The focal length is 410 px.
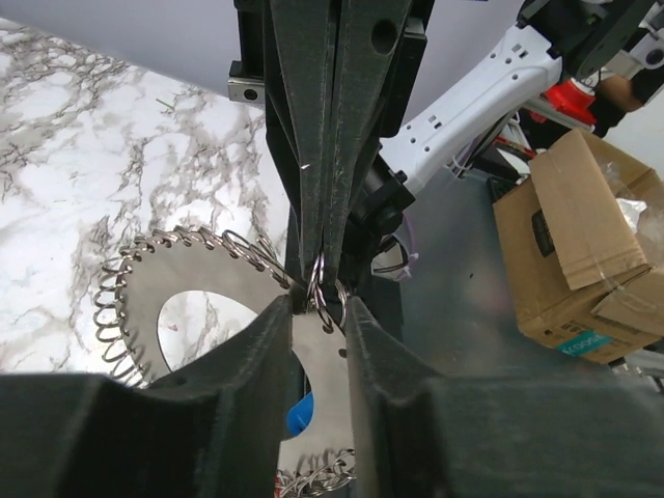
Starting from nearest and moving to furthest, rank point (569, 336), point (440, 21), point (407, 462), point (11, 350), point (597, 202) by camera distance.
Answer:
point (407, 462)
point (11, 350)
point (597, 202)
point (569, 336)
point (440, 21)

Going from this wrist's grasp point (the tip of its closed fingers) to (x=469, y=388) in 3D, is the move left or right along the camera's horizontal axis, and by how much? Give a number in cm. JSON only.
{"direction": "right", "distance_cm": 1.7}

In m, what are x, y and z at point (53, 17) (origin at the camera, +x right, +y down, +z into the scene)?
(-0.419, -0.352, 0.599)

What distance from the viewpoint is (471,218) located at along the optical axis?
0.73 metres

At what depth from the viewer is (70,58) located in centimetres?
56.7

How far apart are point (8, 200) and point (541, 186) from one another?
69.0cm

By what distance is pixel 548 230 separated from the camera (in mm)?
600

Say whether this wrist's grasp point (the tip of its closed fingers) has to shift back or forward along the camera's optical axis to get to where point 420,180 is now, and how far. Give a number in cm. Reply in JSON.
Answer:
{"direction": "forward", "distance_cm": 29.6}

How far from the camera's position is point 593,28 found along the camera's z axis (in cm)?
37.0

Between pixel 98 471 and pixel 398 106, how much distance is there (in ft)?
0.55

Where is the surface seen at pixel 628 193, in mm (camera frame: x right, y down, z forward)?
(473, -97, 647)

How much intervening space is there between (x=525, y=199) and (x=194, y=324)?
21.77 inches

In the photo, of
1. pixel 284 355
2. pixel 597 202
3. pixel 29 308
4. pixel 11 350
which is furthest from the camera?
pixel 597 202

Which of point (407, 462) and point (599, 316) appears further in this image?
point (599, 316)

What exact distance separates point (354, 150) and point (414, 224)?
53.9 centimetres

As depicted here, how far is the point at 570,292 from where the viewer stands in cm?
52.3

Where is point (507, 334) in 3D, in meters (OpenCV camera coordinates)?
(0.253, 0.118, 0.590)

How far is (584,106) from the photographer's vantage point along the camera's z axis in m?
1.25

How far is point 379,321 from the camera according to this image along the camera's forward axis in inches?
20.12

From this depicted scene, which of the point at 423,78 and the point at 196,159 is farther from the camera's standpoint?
the point at 423,78

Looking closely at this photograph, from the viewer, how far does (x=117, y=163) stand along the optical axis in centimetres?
49.5

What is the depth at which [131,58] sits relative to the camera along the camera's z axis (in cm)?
64.8

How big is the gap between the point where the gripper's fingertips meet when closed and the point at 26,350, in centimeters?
32.9

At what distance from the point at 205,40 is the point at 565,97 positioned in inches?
43.77

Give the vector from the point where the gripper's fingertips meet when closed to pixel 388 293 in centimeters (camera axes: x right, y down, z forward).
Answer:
(7.8, 3.4, 39.6)

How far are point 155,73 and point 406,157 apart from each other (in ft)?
1.43
